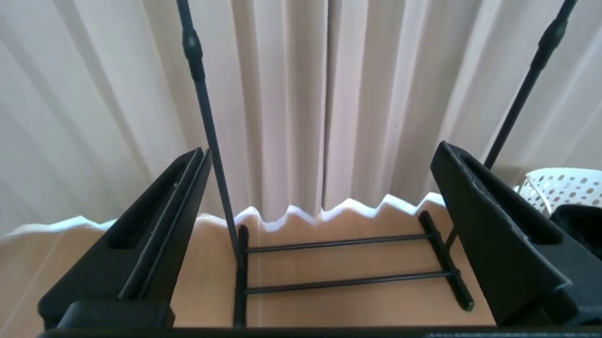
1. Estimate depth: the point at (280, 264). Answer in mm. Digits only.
1157
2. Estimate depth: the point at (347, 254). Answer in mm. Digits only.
1183
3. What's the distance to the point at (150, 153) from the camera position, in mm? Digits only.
1014
